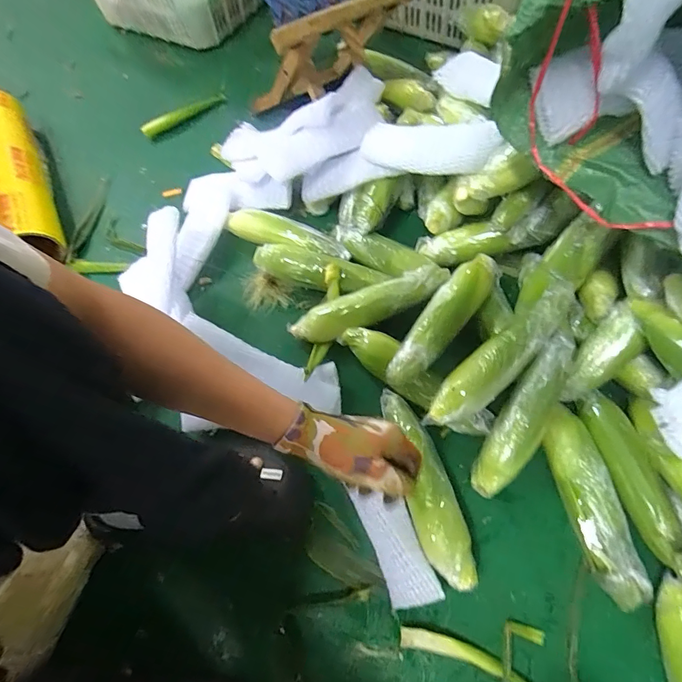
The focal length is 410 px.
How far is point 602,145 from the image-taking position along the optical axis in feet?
1.223

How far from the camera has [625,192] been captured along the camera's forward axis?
354 millimetres

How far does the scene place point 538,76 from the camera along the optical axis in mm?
354

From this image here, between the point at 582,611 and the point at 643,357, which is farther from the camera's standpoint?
the point at 643,357

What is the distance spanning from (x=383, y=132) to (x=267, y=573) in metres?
0.624

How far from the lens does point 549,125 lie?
369mm

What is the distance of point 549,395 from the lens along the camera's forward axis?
474 millimetres

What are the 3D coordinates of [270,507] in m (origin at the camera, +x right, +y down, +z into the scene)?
(-0.086, 0.208, 0.529)

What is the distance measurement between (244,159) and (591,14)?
0.527 meters

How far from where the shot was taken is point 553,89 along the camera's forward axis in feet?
1.184

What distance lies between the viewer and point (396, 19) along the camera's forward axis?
0.888 metres

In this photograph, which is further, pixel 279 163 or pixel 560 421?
pixel 279 163

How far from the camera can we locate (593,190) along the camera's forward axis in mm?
368

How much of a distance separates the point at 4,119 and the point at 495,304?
0.953 meters

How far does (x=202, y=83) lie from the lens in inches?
36.07

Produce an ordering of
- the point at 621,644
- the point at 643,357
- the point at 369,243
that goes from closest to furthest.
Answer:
the point at 621,644, the point at 643,357, the point at 369,243

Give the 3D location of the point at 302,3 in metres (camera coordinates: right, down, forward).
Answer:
(-0.056, -0.498, 0.604)

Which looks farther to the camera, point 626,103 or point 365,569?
point 365,569

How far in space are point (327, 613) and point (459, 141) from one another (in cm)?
61.3

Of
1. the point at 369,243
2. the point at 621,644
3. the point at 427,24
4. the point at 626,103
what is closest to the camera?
the point at 626,103

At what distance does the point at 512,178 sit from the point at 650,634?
1.779ft

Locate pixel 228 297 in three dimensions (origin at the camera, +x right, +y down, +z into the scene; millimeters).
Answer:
(-179, -71, 682)

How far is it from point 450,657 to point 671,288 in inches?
17.95
